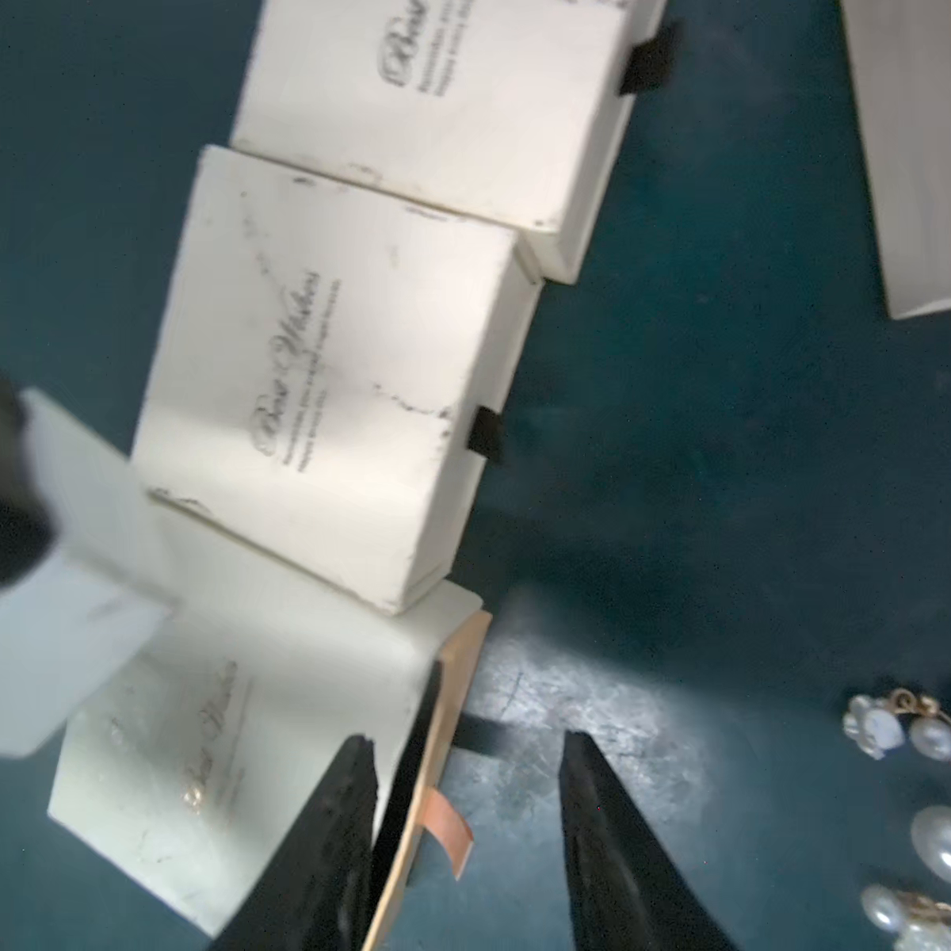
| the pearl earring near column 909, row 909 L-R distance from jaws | 0.105 meters to the right |
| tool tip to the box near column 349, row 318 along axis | 0.055 meters |
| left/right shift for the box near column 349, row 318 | 0.022 meters to the left |
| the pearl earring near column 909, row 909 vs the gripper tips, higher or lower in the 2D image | lower |
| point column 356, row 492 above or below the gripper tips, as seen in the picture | above |
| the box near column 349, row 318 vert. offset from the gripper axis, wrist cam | 0.063 meters up |
